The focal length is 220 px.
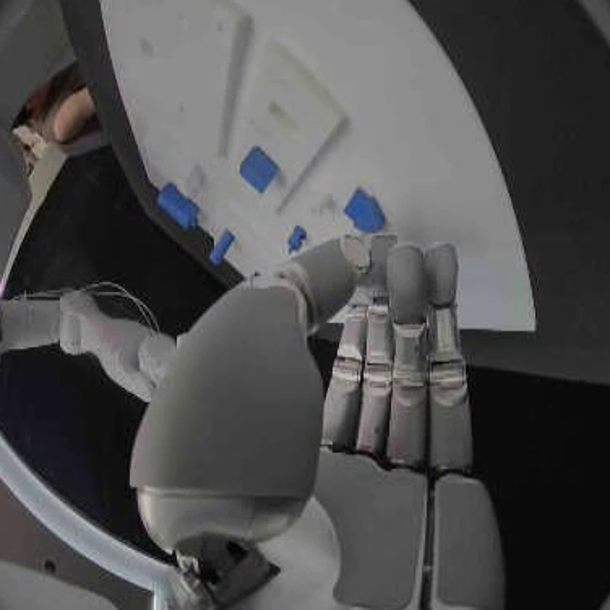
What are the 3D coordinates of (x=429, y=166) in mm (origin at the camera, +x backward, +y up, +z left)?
(-95, 57, -62)

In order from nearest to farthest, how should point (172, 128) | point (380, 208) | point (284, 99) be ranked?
1. point (284, 99)
2. point (380, 208)
3. point (172, 128)

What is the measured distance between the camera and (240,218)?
0.246m

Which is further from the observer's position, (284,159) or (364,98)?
(284,159)

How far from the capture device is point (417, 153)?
0.306ft

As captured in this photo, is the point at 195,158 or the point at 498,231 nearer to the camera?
the point at 498,231

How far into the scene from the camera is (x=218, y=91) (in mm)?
110

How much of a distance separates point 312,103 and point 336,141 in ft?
0.083

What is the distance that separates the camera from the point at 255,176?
0.135 m

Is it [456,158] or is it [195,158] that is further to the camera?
[195,158]

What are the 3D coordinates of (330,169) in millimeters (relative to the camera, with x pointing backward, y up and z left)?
(-133, 70, -16)

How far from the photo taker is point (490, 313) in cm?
13.0

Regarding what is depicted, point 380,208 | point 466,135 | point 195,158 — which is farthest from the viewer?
point 195,158

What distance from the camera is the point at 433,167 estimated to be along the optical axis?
93 mm

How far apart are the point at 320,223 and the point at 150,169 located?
299mm

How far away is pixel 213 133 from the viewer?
0.477ft

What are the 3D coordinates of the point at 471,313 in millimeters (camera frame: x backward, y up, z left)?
(-146, -4, -131)

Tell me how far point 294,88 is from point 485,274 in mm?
143

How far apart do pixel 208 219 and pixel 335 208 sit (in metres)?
0.233

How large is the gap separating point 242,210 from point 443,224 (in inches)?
7.74

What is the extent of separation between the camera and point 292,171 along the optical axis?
13.8 cm

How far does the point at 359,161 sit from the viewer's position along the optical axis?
0.382ft

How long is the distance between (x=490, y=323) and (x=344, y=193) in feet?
0.449
